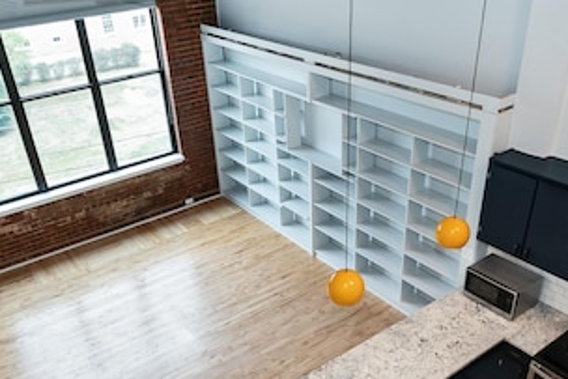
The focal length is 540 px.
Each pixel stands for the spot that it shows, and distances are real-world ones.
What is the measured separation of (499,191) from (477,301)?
967 millimetres

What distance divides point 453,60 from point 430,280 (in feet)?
6.91

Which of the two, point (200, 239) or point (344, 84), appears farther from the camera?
point (200, 239)

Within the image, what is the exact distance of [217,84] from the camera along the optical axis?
305 inches

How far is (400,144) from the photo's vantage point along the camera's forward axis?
550 centimetres

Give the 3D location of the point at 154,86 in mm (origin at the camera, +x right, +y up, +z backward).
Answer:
(-1706, 1309, -7400)

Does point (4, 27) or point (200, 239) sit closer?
point (4, 27)

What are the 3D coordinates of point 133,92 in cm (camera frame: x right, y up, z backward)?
(-194, 121, -725)

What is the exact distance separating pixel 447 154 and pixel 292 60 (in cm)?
204

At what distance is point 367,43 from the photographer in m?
5.59

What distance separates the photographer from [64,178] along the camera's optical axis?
7.04m

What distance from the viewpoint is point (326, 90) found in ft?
19.9

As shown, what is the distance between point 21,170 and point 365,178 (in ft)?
13.7

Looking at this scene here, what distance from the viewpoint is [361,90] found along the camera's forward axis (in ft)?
18.7

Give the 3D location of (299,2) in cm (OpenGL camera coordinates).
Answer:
(17, 199, -626)

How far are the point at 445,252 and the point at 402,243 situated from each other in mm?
442

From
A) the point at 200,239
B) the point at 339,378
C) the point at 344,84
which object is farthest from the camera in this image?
the point at 200,239

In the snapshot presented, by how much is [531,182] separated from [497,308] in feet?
3.57

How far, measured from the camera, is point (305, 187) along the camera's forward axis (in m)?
6.78

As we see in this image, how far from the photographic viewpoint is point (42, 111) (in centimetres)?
663

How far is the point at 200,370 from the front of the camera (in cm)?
505

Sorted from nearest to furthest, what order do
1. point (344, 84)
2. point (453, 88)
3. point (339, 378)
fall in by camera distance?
point (339, 378) → point (453, 88) → point (344, 84)

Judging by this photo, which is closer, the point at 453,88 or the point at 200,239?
the point at 453,88
